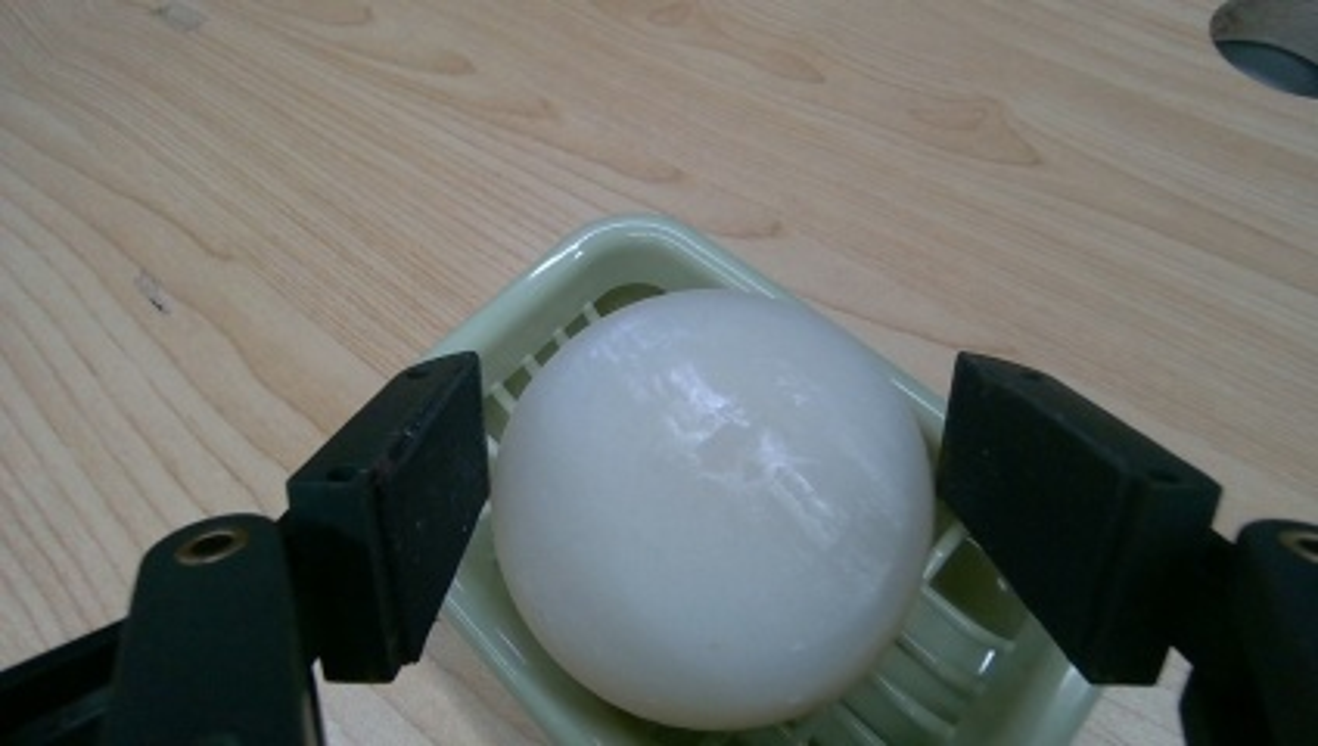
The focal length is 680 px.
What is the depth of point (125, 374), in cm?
17.0
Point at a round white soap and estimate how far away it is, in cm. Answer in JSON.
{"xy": [710, 501], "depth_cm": 9.0}
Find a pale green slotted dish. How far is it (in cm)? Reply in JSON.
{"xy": [971, 682], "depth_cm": 11.2}
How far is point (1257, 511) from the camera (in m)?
0.140
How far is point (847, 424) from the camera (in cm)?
9.6
